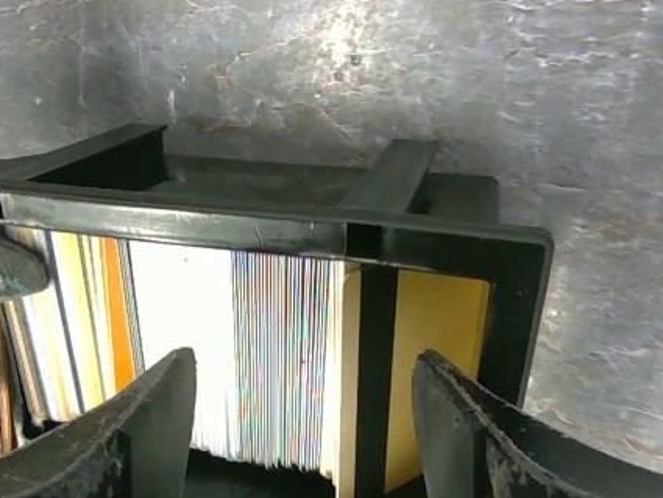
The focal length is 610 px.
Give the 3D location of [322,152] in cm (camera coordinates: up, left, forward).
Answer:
(3.2, 0.3, 20.7)

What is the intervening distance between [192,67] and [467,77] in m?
0.094

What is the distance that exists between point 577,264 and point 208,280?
0.111 m

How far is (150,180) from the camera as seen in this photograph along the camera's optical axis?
20.7cm

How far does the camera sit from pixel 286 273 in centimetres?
15.7

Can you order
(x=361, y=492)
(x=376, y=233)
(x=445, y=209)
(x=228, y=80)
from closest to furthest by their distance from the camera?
(x=376, y=233) → (x=445, y=209) → (x=361, y=492) → (x=228, y=80)

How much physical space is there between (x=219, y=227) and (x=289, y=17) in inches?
3.47

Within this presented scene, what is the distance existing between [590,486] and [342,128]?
151 millimetres

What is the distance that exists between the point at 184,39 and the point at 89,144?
0.161ft

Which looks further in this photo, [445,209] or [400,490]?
[400,490]

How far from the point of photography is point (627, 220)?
7.02 inches

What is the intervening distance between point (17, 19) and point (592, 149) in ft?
0.694

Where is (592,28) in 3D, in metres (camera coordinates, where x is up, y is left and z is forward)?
(0.058, -0.068, 0.166)

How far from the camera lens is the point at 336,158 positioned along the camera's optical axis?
206 millimetres

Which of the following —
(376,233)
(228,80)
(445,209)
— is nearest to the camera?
(376,233)

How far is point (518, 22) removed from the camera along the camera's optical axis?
0.565 feet

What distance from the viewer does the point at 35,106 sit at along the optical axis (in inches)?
9.74

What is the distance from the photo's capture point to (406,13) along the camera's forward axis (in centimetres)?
18.2

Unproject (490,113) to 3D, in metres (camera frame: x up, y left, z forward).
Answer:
(0.039, -0.046, 0.183)

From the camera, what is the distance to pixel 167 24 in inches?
8.36

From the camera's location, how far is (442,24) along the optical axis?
18.0cm

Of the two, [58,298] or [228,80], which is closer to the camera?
[58,298]

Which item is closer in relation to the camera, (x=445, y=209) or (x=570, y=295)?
(x=445, y=209)
